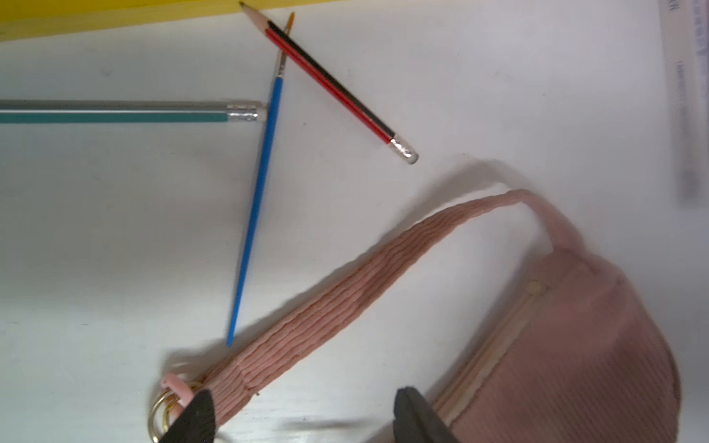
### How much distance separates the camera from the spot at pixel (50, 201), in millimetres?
122 millimetres

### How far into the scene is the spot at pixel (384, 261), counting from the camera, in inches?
7.2 inches

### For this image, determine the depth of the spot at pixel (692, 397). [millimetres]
296 millimetres

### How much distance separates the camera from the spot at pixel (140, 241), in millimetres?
136 millimetres

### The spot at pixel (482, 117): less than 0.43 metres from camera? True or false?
true

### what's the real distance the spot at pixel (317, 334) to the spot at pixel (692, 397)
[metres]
0.319 metres

